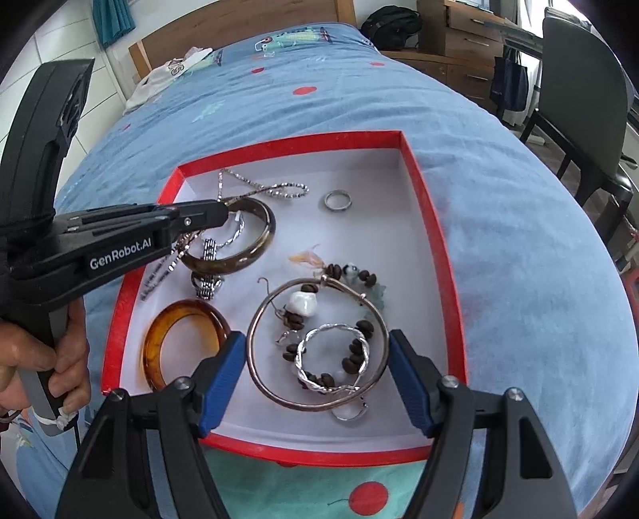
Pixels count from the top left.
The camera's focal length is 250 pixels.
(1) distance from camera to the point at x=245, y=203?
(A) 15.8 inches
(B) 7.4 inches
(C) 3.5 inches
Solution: (B) 7.4 inches
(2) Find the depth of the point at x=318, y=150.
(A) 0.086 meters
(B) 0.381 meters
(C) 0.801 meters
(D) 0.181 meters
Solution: (D) 0.181 meters
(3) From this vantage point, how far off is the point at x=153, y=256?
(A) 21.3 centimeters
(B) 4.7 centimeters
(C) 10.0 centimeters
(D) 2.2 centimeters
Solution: (C) 10.0 centimeters
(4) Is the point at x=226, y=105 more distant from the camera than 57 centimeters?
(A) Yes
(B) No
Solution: (B) No
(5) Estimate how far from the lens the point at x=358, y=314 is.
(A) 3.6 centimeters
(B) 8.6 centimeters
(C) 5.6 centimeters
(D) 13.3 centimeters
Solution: (D) 13.3 centimeters
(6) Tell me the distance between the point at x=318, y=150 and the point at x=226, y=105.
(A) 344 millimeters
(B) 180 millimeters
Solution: (A) 344 millimeters
